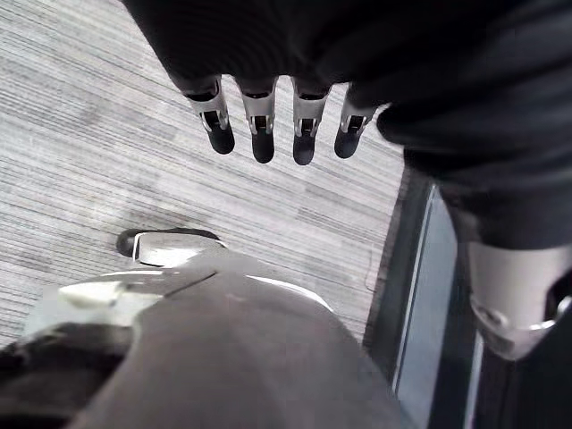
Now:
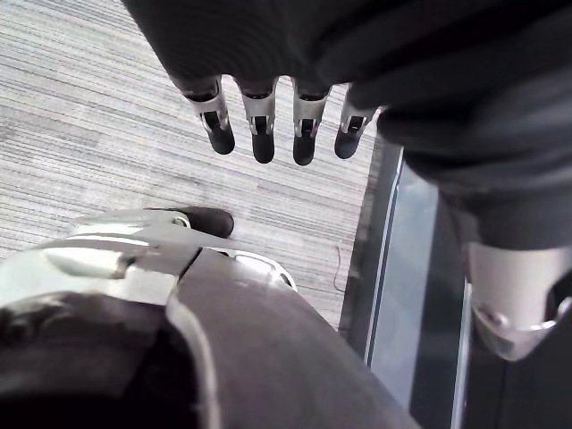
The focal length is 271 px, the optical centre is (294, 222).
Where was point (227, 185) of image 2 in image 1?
[281, 186]
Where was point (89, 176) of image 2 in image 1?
[164, 166]
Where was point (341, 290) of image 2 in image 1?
[371, 290]
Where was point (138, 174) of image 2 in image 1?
[205, 169]
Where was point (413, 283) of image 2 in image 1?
[442, 284]
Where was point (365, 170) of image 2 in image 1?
[396, 184]
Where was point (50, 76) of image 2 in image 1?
[136, 72]
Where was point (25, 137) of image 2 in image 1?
[108, 124]
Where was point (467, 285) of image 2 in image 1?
hidden
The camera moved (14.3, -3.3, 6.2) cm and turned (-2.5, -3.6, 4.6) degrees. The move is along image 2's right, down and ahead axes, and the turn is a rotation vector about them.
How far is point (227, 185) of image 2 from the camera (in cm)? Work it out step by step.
Match in image 1: (281, 186)
Lens distortion: small
Corrected for the turn = (281, 186) rotated by (2.5, 3.6, -4.6) degrees = (295, 174)
Disparity in x = 295 - 227 = 68 px
Pixels from centre = 295 - 294 = 1 px
Depth = (focal length * move right - pixels from centre * move ahead) / disparity = (271 * 14.3 - 1 * 6.2) / 68 = (3875.3 - 6.2) / 68 = 3869.1 / 68 = 56.9 cm
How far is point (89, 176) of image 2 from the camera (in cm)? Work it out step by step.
Match in image 1: (164, 166)
Lens distortion: small
Corrected for the turn = (164, 166) rotated by (2.5, 3.6, -4.6) degrees = (179, 165)
Disparity in x = 179 - 89 = 90 px
Pixels from centre = 179 - 294 = -115 px
Depth = (focal length * move right - pixels from centre * move ahead) / disparity = (271 * 14.3 - (-115) * 6.2) / 90 = (3875.3 - (-713)) / 90 = 4588.3 / 90 = 51.0 cm
